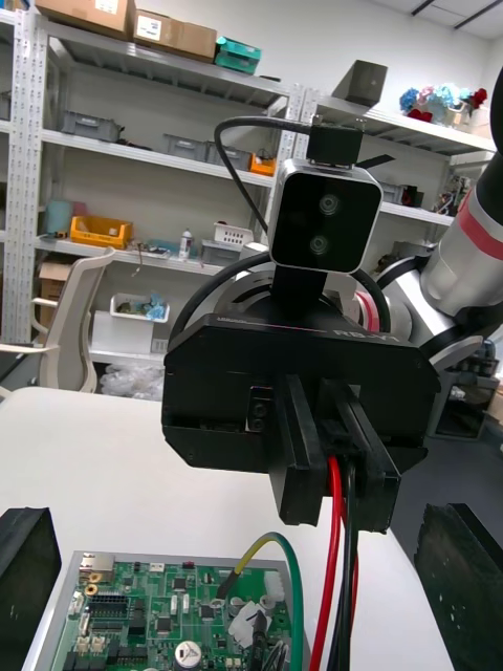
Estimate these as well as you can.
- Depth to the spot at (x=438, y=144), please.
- Approx. 272.1 centimeters
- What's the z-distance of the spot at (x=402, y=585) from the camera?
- Approx. 58.7 centimeters
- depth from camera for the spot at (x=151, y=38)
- Approx. 209.0 centimeters
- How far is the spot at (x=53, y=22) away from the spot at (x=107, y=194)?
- Approx. 92.7 centimeters
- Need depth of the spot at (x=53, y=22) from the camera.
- Approx. 207.2 centimeters
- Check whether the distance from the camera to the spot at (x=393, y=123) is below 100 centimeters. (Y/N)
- N
